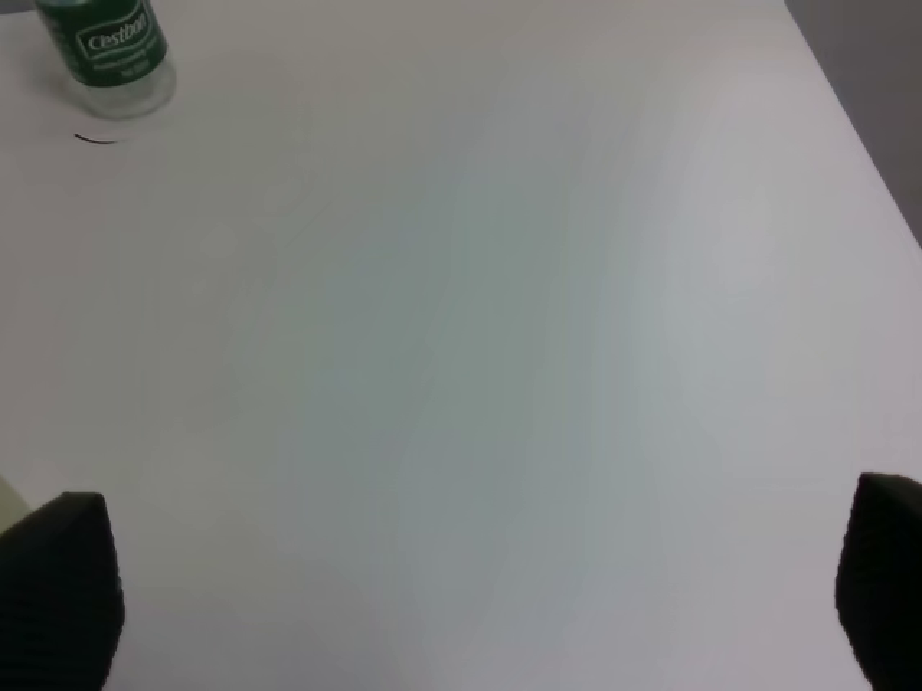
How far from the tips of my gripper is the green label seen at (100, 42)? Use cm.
42.2 cm.
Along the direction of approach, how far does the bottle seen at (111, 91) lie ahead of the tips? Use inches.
15.7 in.
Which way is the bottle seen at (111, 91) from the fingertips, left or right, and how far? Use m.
Left: 0.179 m.
